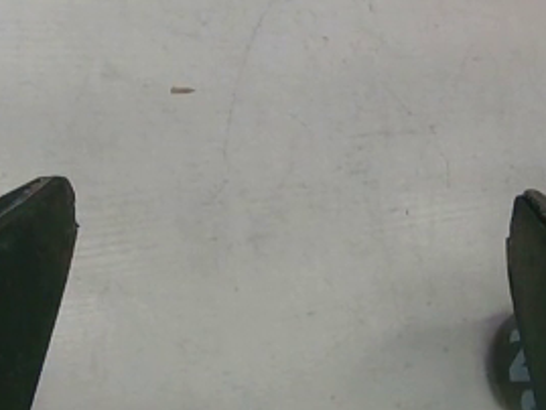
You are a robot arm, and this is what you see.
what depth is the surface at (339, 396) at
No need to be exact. Roughly 41 cm.
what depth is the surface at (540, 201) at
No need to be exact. Roughly 13 cm.
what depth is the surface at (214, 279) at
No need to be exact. Roughly 40 cm.
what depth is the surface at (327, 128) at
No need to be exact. Roughly 43 cm.
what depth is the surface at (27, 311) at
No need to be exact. Roughly 13 cm.
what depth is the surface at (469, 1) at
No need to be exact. Roughly 48 cm.
